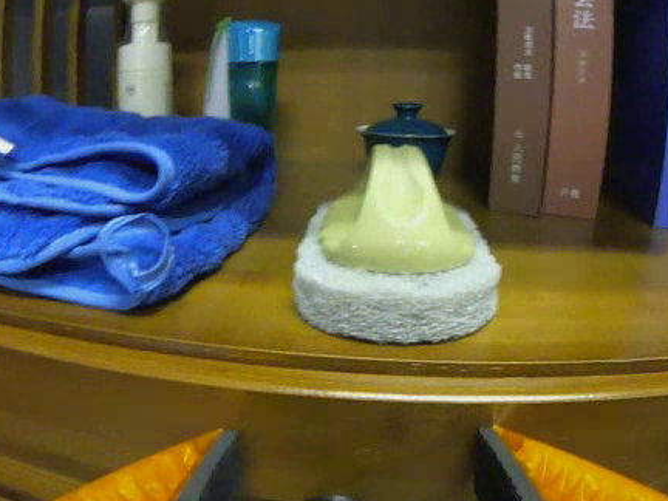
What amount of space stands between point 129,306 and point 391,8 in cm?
38.7

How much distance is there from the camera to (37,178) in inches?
7.41

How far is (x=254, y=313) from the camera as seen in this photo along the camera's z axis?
0.18m

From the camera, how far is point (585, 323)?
0.16 m

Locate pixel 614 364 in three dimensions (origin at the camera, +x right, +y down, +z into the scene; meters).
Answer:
(0.087, 0.041, 0.137)

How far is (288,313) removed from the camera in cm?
17.6

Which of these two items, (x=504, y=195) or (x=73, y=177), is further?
(x=504, y=195)

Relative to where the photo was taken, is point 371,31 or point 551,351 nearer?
point 551,351

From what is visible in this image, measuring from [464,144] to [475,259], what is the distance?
1.014 ft

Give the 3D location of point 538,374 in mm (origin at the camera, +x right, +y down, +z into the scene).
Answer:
(61, 44, 140)

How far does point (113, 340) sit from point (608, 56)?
0.32 meters

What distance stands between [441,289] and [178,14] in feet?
1.44

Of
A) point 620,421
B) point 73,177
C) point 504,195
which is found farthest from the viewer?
point 504,195

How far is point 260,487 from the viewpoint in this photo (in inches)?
5.96

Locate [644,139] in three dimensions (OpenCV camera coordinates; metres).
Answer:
(0.215, -0.088, 0.298)

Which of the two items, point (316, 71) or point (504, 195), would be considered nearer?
point (504, 195)

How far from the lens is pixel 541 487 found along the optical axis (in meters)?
0.10

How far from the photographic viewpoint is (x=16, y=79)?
1.048 ft

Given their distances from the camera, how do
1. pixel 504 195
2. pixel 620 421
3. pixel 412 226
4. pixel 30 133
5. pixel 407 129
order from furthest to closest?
pixel 407 129
pixel 504 195
pixel 30 133
pixel 412 226
pixel 620 421

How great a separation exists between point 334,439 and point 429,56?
0.40 meters

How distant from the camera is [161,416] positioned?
0.15m

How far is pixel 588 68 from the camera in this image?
26.7 cm

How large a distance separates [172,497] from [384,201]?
5.01 inches
